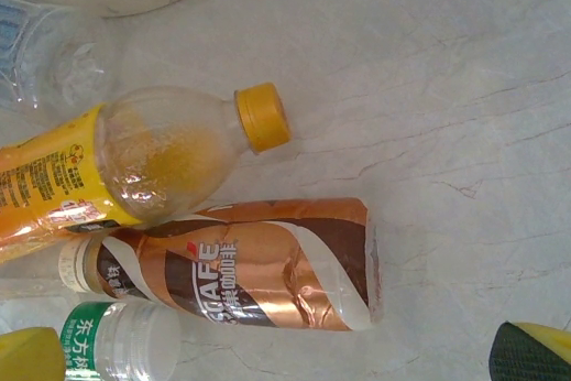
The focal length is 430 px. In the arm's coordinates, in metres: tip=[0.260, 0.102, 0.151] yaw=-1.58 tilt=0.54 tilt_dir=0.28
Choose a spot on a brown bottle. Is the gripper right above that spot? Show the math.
Brown bottle: at (254, 276)
Where the gripper would land: (309, 286)
Offset right in the picture ≈ -0.023 m
Offset up in the picture ≈ 0.003 m
Picture right, in the arm's axes = (cos(yaw), sin(yaw)) = (cos(-1.58), sin(-1.58)) = (-0.009, -1.000)
Picture up, in the arm's axes = (-sin(yaw), cos(yaw)) = (1.000, -0.009)
Move = offset right · picture right + offset up · picture up = -0.023 · (-0.009, -1.000) + 0.003 · (1.000, -0.009) = (0.003, 0.023) m
Target = tip + move = (0.260, 0.102) + (0.003, 0.023) = (0.263, 0.125) m
Length of the move = √(0.003² + 0.023²) = 0.023 m
Lined up (within 0.02 m)? 0.023 ≥ 0.02, so no
